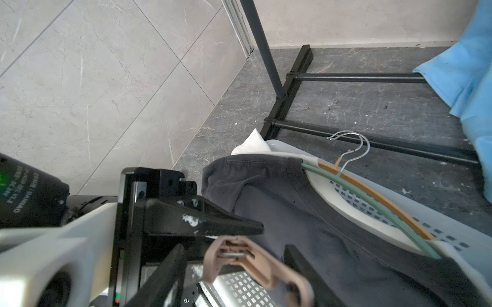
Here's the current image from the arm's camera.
With respect to the fingers, the basket at pixel 351,200 is located on the right.
Depth-wise, along the approach, the basket at pixel 351,200 lies in front of the fingers by 13.0 centimetres.
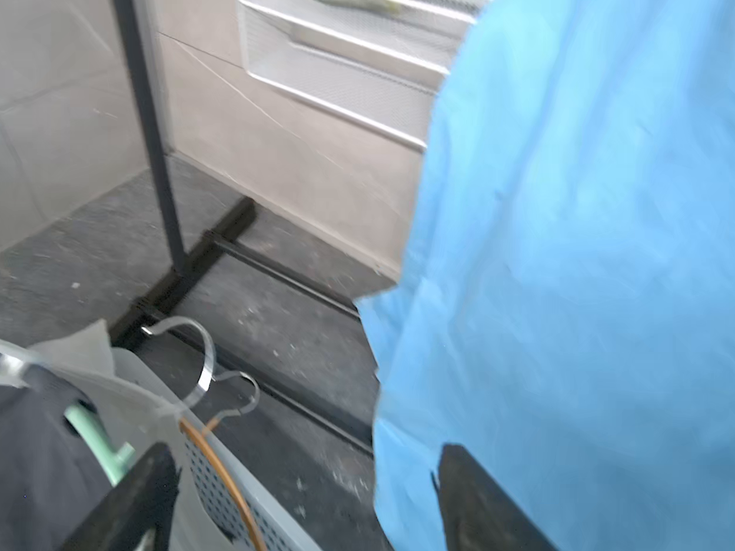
With respect to the fingers, the blue shirt at pixel 655,186 is located on the right.
Depth-wise, along the approach, the blue shirt at pixel 655,186 lies in front of the fingers by 17.9 centimetres.
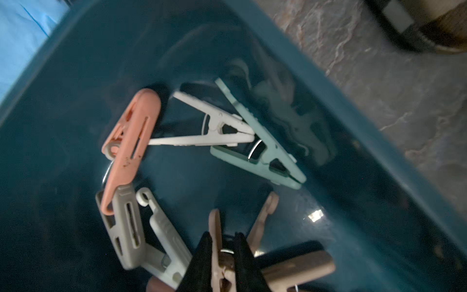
With respect to the fingers, the teal bin at pixel 76,76 is located on the left.
Depth-wise, along the approach, the teal bin at pixel 76,76 lies in front of the fingers by 1.3 centimetres.
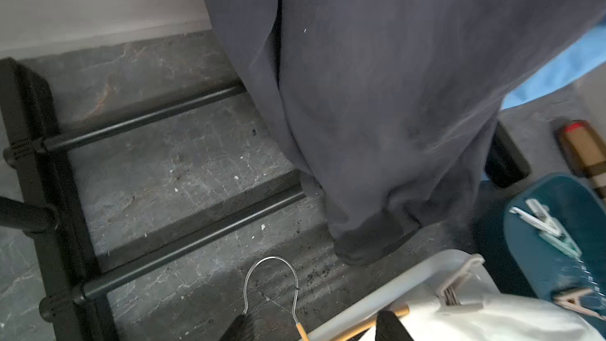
With respect to the fingers, the grey pin at pixel 459,282 is located on the right.
Depth-wise, along the approach, the grey pin at pixel 459,282 lies in front of the fingers by 10.3 centimetres.
